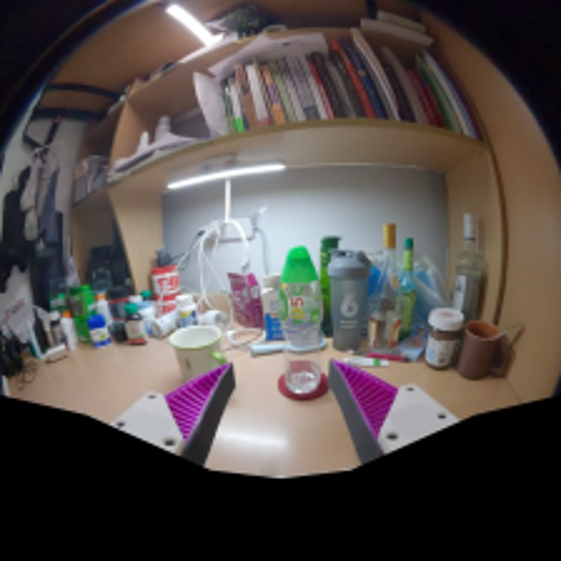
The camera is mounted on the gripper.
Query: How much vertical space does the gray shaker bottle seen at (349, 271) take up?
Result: 210 mm.
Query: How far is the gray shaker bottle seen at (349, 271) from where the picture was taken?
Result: 416 mm.
